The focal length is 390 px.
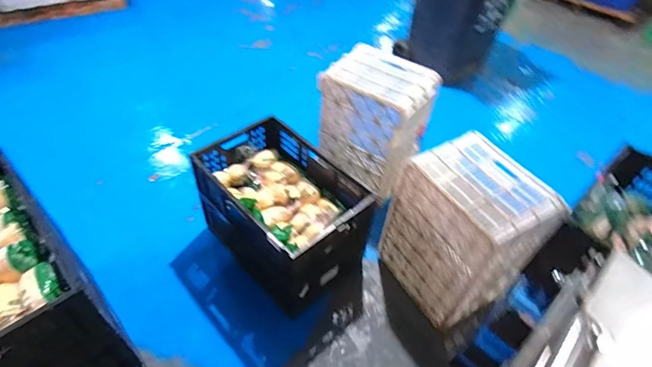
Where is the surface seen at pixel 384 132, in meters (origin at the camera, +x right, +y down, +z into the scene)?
(0.243, -0.211, 1.591)

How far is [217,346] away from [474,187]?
110.6 cm

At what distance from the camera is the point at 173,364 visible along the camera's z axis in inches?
56.07

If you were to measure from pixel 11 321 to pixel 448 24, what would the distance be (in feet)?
8.434

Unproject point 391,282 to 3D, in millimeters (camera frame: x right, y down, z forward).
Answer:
(285, 429, 1670)

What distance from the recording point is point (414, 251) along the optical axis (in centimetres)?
150.0

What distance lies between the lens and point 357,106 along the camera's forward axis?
5.299ft

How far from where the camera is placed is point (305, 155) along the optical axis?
5.265ft

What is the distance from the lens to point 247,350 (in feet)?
4.783

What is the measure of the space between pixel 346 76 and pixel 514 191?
0.850 m

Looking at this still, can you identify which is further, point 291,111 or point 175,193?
point 291,111

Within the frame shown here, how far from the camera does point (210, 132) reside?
93.67 inches

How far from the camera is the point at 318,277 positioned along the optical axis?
4.846ft

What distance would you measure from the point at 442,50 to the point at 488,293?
1.699 m

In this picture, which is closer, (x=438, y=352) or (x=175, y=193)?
(x=438, y=352)

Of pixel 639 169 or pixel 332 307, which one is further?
pixel 332 307

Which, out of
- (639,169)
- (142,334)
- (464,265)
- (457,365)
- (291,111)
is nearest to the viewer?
(639,169)

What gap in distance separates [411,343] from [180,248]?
1059mm

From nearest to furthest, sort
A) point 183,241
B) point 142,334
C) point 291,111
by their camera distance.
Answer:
1. point 142,334
2. point 183,241
3. point 291,111

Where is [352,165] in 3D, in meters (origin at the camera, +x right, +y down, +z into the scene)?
(0.120, -0.085, 1.784)

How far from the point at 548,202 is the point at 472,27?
165.8cm

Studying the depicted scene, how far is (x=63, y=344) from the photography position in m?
0.918

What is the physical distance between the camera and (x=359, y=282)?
1544 mm
